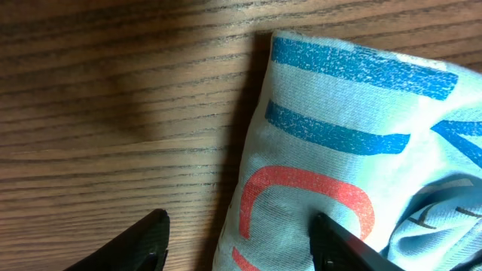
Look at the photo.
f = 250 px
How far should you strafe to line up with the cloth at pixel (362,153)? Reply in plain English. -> In the left-right direction, the cloth at pixel (362,153) is displaced from the claw by 0.040 m to the right.
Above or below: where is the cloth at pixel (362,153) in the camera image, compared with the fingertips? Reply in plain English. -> In the camera image, the cloth at pixel (362,153) is above the fingertips.
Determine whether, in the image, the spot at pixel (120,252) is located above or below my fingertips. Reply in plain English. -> In the image, the spot at pixel (120,252) is below the fingertips.
